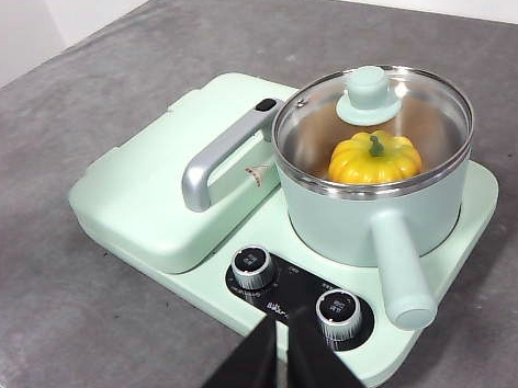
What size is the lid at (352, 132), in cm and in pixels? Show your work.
Actual span: about 15.3 cm
Edges: (273, 132), (471, 132)
Apparent span = 471 - 273 = 198 px
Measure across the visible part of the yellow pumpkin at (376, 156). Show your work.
Actual span: about 7.5 cm
Edges: (330, 160), (419, 153)
Apparent span = sqrt((419 - 330)^2 + (160 - 153)^2) = 89 px
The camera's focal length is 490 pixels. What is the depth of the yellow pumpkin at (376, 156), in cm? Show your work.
Distance from the camera = focal length * actual span / apparent span = 490 * 7.5 / 89 = 41.3 cm
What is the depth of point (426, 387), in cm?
38.5
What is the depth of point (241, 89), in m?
0.56
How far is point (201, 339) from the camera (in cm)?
44.7
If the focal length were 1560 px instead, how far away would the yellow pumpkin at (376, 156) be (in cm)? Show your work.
Distance from the camera = focal length * actual span / apparent span = 1560 * 7.5 / 89 = 131.5 cm
